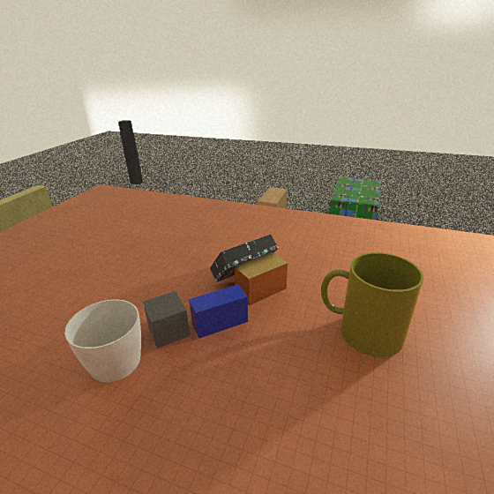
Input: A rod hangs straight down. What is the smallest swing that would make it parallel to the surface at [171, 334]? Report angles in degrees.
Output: 0
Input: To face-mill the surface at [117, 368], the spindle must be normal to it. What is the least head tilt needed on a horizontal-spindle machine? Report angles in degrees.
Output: 11
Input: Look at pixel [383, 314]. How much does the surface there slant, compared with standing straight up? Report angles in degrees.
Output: 0
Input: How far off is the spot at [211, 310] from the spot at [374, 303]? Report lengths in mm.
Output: 222
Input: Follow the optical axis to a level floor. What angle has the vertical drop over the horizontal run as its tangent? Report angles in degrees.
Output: 31
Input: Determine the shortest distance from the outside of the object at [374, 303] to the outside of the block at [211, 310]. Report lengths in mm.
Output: 110
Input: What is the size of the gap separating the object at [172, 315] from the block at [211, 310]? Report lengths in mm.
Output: 10
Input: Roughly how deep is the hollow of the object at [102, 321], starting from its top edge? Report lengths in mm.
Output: 73
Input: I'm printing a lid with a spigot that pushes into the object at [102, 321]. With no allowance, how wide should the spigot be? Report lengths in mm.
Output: 85
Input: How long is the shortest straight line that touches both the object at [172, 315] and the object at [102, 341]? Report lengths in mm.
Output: 14
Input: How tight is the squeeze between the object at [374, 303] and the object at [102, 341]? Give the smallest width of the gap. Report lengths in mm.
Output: 260
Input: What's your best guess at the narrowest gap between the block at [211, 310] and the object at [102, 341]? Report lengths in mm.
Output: 75
